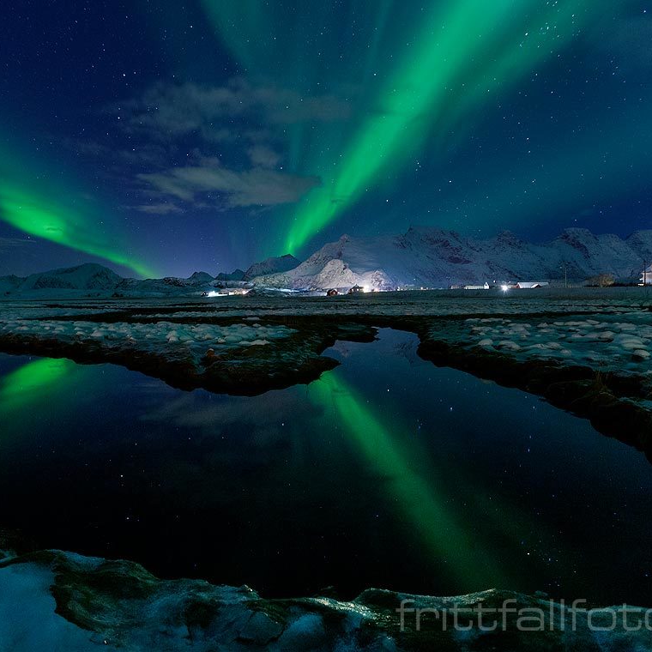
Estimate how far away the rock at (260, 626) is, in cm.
250.4
